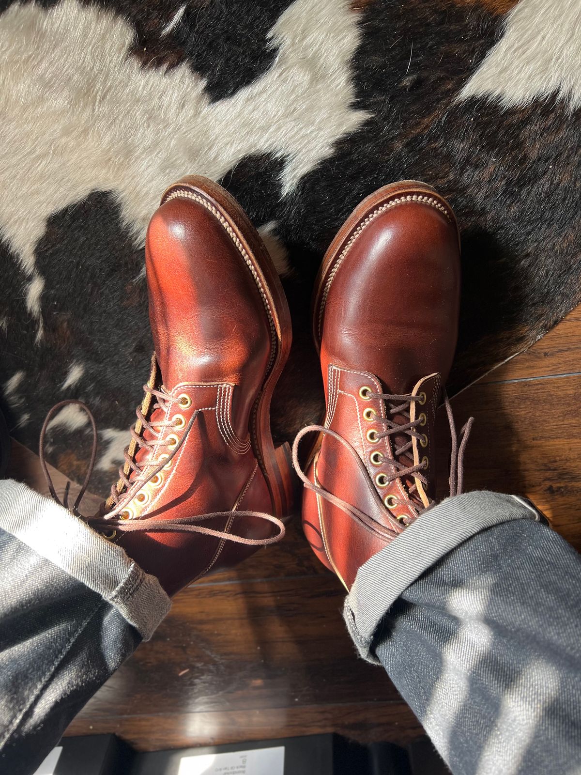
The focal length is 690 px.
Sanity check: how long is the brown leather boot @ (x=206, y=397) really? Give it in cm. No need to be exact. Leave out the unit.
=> 30
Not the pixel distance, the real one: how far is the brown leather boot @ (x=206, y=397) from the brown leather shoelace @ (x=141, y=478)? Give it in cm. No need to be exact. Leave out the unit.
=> 8
